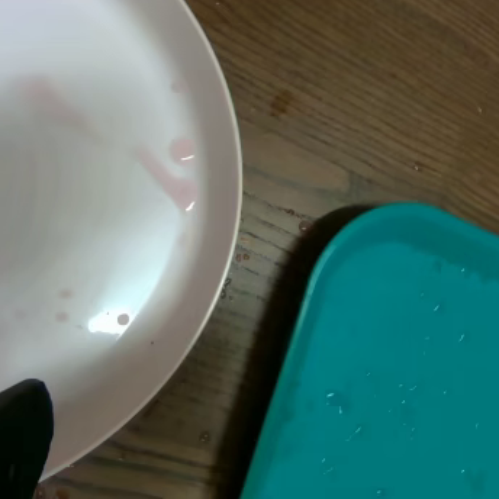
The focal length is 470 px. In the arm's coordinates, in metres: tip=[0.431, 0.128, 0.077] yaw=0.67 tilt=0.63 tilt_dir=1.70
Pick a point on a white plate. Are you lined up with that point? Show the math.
White plate: pixel (28, 142)
Going straight down, the gripper lands at: (195, 344)
Gap right in the picture ≈ -0.059 m
Gap up in the picture ≈ 0.069 m
Picture right, in the arm's axes = (cos(yaw), sin(yaw)) = (cos(0.67), sin(0.67)) = (0.784, 0.621)
Picture up, in the arm's axes = (-sin(yaw), cos(yaw)) = (-0.621, 0.784)
Move = gap right × picture right + gap up × picture up = -0.059 × (0.784, 0.621) + 0.069 × (-0.621, 0.784) = (-0.089, 0.017) m
New position = tip + move = (0.431, 0.128) + (-0.089, 0.017) = (0.342, 0.145) m
Length of the move = √((-0.089)² + 0.017²) = 0.091 m
Lined up (within 0.02 m)? 0.091 ≥ 0.02, so no
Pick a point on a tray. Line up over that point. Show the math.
Tray: pixel (447, 318)
Going straight down, the gripper lands at: (195, 344)
Gap right in the picture ≈ 0.117 m
Gap up in the picture ≈ 0.007 m
Picture right, in the arm's axes = (cos(yaw), sin(yaw)) = (cos(0.67), sin(0.67)) = (0.784, 0.621)
Picture up, in the arm's axes = (-sin(yaw), cos(yaw)) = (-0.621, 0.784)
Move = gap right × picture right + gap up × picture up = 0.117 × (0.784, 0.621) + 0.007 × (-0.621, 0.784) = (0.087, 0.078) m
New position = tip + move = (0.431, 0.128) + (0.087, 0.078) = (0.518, 0.206) m
Length of the move = √(0.087² + 0.078²) = 0.117 m
Already lined up (within 0.02 m)? 0.117 ≥ 0.02, so no
